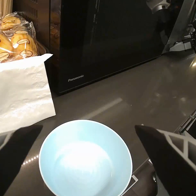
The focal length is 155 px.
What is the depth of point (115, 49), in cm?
36.3
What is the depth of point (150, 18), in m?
0.38
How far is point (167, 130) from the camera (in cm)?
30.4
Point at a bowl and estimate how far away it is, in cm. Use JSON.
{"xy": [85, 163], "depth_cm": 22.9}
